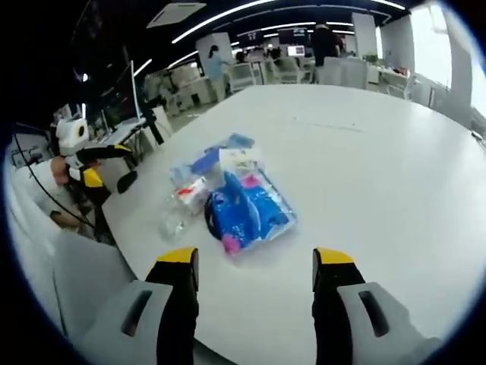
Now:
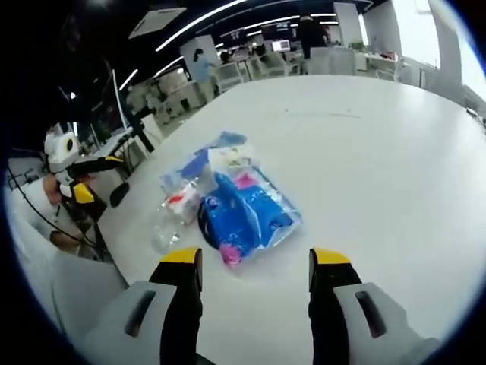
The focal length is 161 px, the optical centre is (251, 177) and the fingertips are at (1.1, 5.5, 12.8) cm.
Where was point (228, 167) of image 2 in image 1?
[236, 168]
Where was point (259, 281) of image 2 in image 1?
[255, 271]
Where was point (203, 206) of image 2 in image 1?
[210, 200]
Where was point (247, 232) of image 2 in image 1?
[248, 225]
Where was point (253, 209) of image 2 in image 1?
[255, 206]
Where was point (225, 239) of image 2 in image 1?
[227, 231]
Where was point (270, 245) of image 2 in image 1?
[267, 238]
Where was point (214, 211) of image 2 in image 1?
[220, 206]
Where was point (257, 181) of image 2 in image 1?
[261, 182]
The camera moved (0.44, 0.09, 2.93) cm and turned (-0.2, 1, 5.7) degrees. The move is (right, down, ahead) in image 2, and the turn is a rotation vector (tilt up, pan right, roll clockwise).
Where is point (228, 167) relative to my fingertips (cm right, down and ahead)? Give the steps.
Same point in image 1: (236, 168)
Lens distortion: small
With the camera's turn undone = (236, 168) rotated by (0.2, -1, -5.7) degrees = (232, 169)
Parallax in x = 232 - 228 = 4 px, too small to triangulate
Estimated depth ≈ 26.1 cm
Right of the camera ≈ -3.9 cm
Down from the camera ≈ -1.5 cm
From the fingertips = (right, down, depth) - fingertips = (-3.9, -1.5, 26.1) - (1.1, 5.5, 12.8) = (-5.0, -7.0, 13.3) cm
Would the fingertips close on that exact spot? no
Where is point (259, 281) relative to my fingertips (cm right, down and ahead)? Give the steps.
Same point in image 1: (255, 271)
Lens distortion: too large to triangulate
Estimated depth ≈ 16.6 cm
Right of the camera ≈ 0.9 cm
Down from the camera ≈ 12.8 cm
From the fingertips = (right, down, depth) - fingertips = (0.9, 12.8, 16.6) - (1.1, 5.5, 12.8) = (-0.2, 7.3, 3.8) cm
Would the fingertips close on that exact spot? no
